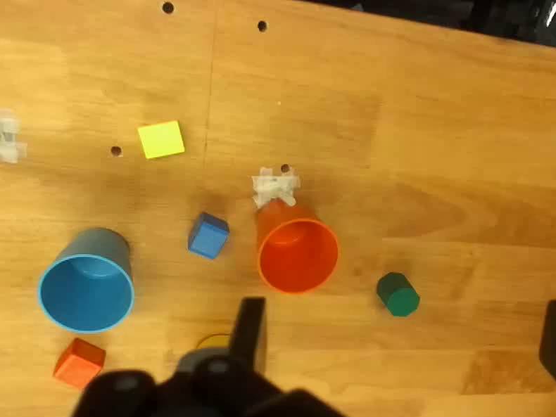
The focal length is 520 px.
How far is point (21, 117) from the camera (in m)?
0.45
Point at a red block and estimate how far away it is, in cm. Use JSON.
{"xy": [79, 364], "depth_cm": 53.5}
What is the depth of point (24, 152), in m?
0.46
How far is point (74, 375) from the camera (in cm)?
53.8
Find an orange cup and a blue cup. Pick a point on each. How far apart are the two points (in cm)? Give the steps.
Orange cup: at (295, 240), depth: about 55.2 cm
Blue cup: at (86, 289), depth: about 49.8 cm
Difference across the image: about 20.6 cm
Depth difference = 55.2 - 49.8 = 5.4 cm
Distance = sqrt(difference across the image^2 + depth difference^2) = sqrt(20.6^2 + 5.4^2) = 21.3 cm
